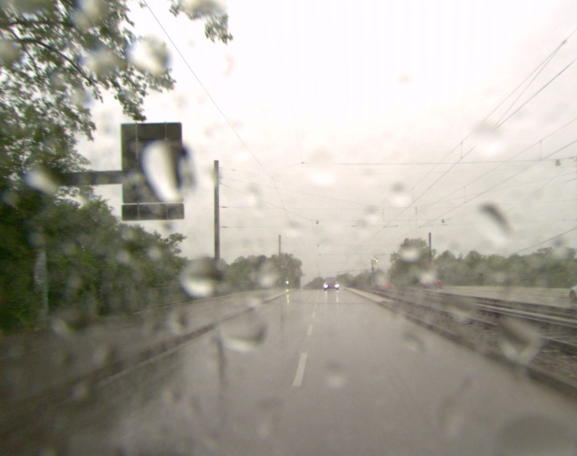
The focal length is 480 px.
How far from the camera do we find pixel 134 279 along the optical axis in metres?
21.6

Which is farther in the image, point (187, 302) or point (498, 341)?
point (187, 302)

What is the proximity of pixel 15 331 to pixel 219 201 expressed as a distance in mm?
28433

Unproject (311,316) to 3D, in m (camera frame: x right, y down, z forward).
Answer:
(1.02, 3.61, 18.97)

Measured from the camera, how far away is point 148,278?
2226 cm

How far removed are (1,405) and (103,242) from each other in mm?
18848

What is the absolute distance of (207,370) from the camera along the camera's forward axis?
8.92m

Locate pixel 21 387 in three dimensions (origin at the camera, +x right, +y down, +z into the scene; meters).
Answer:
(-3.93, 2.42, 7.42)

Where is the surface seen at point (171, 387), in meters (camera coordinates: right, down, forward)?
(-1.81, 2.56, 7.64)

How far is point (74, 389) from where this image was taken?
736cm

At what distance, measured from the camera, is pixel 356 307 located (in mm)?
23163

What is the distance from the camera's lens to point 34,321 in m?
14.4

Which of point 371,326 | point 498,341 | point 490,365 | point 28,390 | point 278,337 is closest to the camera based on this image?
point 28,390

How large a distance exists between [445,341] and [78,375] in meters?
7.62

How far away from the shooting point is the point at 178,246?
28.7 m

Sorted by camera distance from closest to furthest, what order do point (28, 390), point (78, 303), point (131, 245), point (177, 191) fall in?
point (28, 390), point (177, 191), point (78, 303), point (131, 245)

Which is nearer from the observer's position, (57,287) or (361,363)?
(361,363)

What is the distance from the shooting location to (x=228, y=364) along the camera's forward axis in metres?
9.41

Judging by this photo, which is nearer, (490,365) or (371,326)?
(490,365)

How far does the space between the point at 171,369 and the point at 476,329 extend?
801cm

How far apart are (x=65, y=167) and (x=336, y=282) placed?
42.3m

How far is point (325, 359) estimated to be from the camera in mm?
9212

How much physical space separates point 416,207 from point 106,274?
26.0 metres
